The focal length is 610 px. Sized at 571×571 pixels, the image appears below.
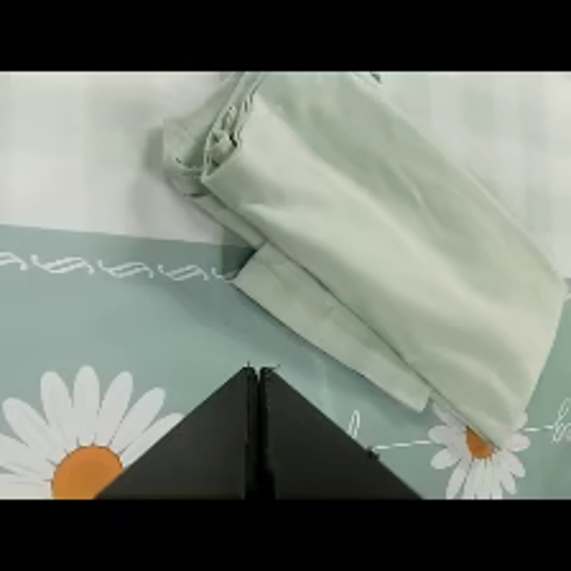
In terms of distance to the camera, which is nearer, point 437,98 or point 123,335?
point 123,335

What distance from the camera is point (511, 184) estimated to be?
0.530 meters

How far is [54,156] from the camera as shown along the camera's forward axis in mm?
323

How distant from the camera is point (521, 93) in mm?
550

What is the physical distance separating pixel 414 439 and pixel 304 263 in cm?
15.4

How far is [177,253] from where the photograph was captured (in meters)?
0.356

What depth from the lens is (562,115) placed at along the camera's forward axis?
0.580m

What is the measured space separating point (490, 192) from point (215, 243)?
0.882 feet

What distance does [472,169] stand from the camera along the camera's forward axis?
0.506 metres

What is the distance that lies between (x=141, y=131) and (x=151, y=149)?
0.037 ft

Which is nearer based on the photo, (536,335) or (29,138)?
(29,138)

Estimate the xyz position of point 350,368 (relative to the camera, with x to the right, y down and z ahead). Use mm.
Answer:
(57, 50, 416)

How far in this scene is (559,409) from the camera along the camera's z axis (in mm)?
540

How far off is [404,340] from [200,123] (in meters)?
0.209

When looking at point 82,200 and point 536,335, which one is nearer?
point 82,200

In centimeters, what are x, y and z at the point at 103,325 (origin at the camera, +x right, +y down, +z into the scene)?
(-8.7, 1.6, 32.8)

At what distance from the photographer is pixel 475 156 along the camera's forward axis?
0.508 metres

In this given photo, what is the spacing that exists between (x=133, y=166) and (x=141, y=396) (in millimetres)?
129

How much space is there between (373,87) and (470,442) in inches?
10.91

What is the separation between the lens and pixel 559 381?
544 millimetres

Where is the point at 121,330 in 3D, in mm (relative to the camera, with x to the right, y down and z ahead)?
(-79, 19, 333)
